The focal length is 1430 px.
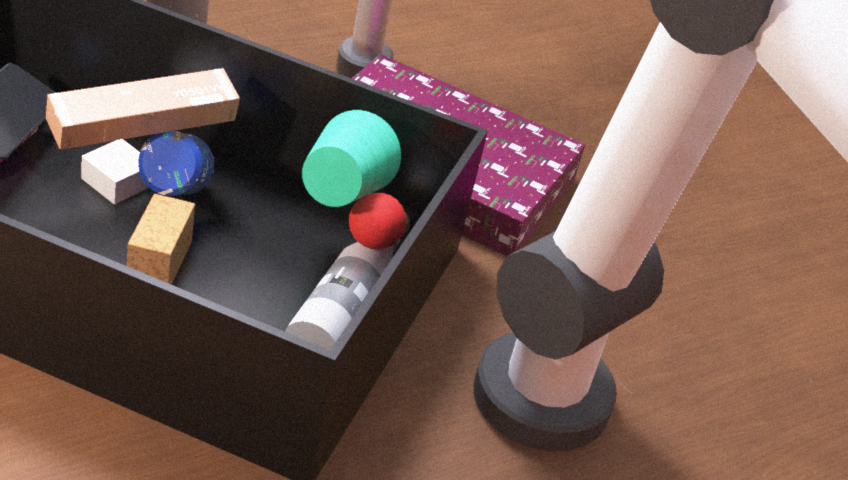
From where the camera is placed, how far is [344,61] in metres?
1.835

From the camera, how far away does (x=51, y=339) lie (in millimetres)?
1348

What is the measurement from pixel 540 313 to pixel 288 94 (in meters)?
0.429

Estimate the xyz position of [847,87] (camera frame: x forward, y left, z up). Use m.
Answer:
(1.001, -0.297, 0.107)

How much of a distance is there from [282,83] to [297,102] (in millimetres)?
27

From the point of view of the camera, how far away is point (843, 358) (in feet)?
5.267

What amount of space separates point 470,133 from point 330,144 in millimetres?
165

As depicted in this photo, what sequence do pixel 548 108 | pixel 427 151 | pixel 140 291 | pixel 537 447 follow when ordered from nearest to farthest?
pixel 140 291 → pixel 537 447 → pixel 427 151 → pixel 548 108

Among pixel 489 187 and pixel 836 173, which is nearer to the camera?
pixel 489 187

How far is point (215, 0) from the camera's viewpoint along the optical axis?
1.942 m

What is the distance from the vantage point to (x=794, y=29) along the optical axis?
40.55 inches

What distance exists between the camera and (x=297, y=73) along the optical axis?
156.5 cm

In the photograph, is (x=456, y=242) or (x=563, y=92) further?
(x=563, y=92)

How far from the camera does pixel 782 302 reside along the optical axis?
1.662 m

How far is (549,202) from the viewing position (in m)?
1.691

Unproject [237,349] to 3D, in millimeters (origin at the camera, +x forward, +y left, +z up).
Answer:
(1261, 164, -97)

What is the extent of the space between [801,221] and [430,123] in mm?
541
